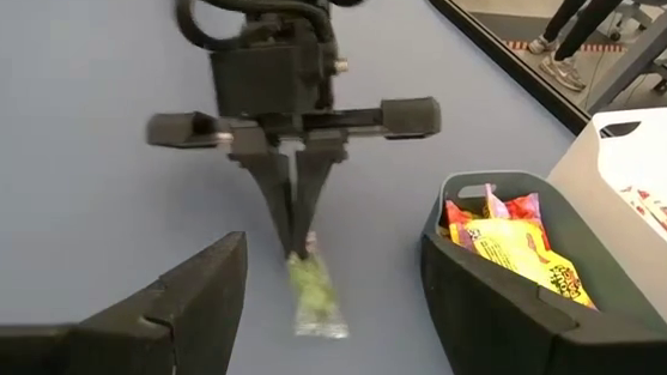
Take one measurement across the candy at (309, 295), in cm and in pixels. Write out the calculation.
Real size ≈ 5.6 cm
Edges: (294, 251), (323, 336)
Apparent size = sqrt((323 - 294)^2 + (336 - 251)^2) = 90 px
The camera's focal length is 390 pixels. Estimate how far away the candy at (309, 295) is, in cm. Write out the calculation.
Distance from the camera = focal length * real size / apparent size = 390 * 5.6 / 90 = 24.3 cm
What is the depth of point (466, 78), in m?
0.479
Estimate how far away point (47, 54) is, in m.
0.355
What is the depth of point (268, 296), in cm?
24.6
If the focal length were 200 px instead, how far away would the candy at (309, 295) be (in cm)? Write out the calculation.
Distance from the camera = focal length * real size / apparent size = 200 * 5.6 / 90 = 12.4 cm
